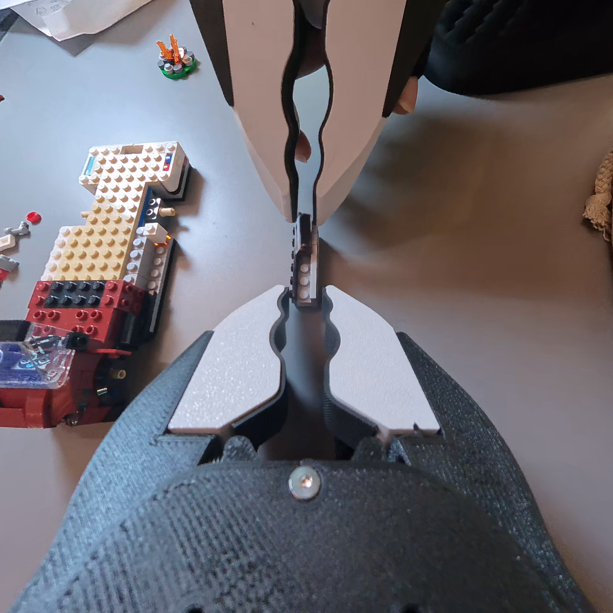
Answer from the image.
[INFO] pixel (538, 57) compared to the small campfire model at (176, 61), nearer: Pixel (538, 57)
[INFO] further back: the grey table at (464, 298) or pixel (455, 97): Pixel (455, 97)
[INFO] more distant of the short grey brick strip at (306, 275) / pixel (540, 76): Pixel (540, 76)
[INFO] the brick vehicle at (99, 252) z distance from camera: 15.3 centimeters
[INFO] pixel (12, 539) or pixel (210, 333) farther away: Pixel (12, 539)
